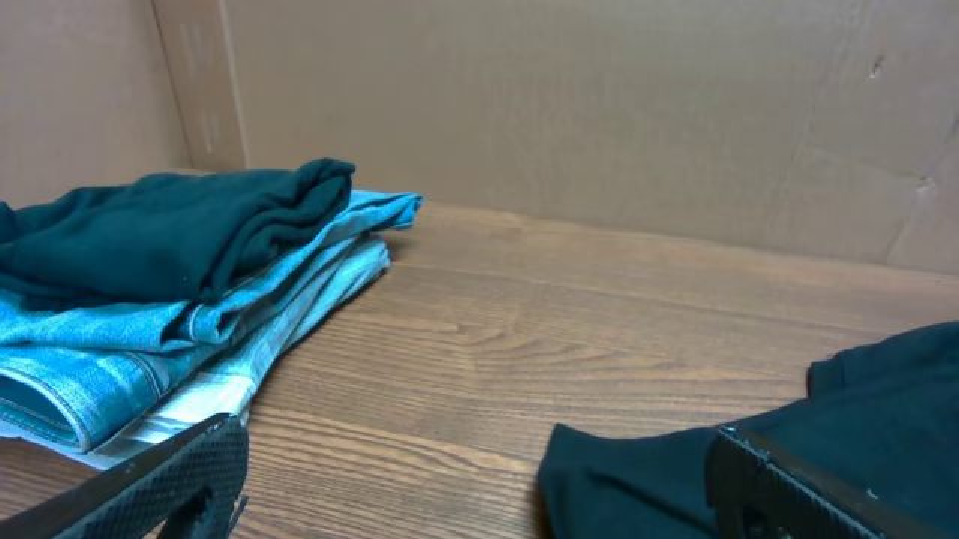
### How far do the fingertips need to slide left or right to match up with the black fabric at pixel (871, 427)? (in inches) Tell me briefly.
My estimate is 9.9 in right.

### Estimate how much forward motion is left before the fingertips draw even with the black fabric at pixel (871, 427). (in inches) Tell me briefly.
The black fabric at pixel (871, 427): 6.5 in.

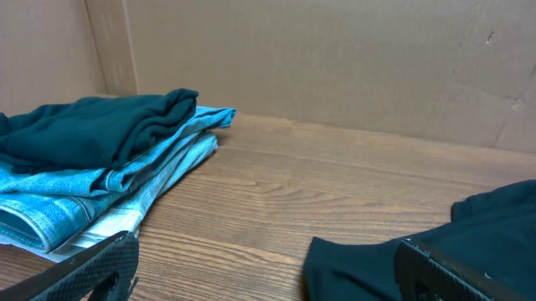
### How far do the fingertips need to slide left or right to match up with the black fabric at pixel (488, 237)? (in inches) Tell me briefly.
My estimate is 10.0 in right.

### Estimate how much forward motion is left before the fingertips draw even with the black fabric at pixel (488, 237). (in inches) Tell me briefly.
The black fabric at pixel (488, 237): 6.6 in.

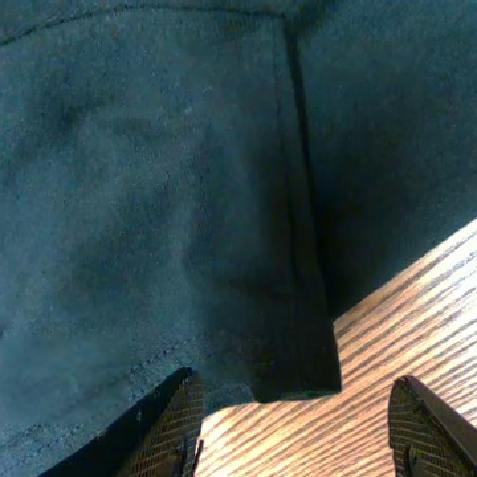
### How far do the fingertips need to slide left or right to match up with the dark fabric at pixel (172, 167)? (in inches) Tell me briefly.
My estimate is 1.2 in left.

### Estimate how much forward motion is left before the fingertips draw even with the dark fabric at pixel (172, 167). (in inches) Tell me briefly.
The dark fabric at pixel (172, 167): 1.2 in.

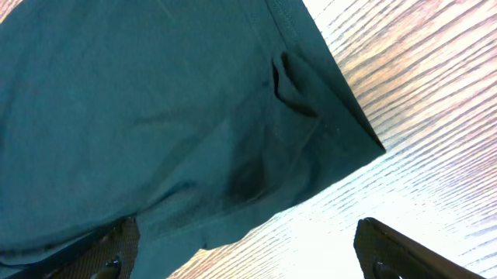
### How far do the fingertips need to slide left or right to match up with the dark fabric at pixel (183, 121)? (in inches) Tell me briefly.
My estimate is 2.2 in left.

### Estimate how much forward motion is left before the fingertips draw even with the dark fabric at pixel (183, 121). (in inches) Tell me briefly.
The dark fabric at pixel (183, 121): 5.4 in.

